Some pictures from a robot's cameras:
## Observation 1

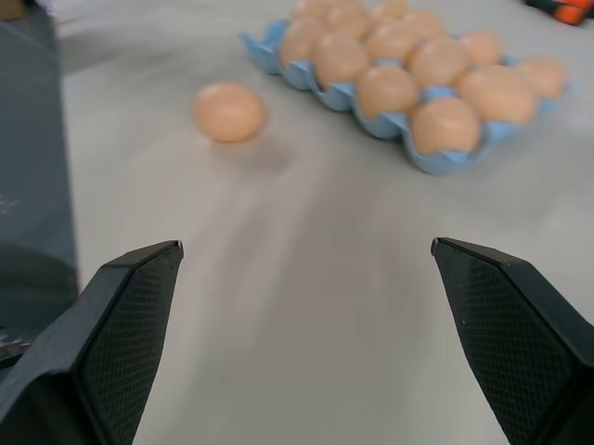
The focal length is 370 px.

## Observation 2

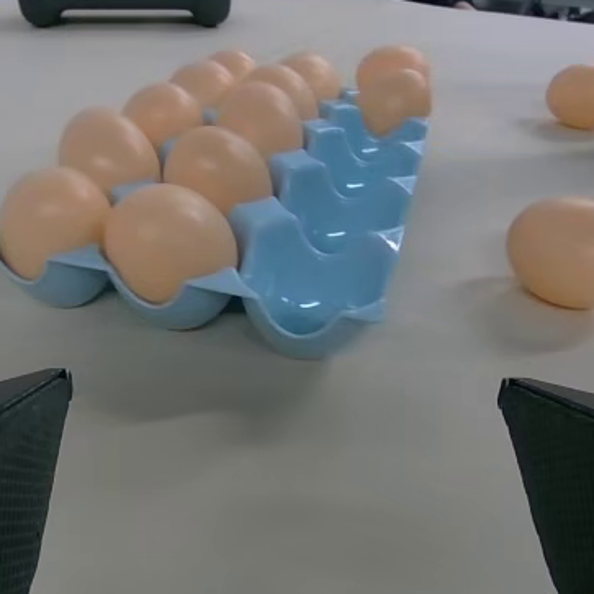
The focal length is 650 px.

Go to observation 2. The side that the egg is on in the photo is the left.
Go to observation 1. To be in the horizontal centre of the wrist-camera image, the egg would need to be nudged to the left.
